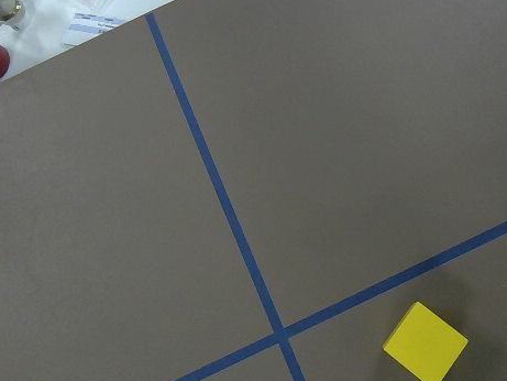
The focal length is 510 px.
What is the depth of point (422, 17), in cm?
56.3
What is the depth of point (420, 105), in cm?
53.4
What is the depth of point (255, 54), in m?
0.575
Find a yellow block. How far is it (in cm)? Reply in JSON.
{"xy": [425, 346], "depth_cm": 42.4}
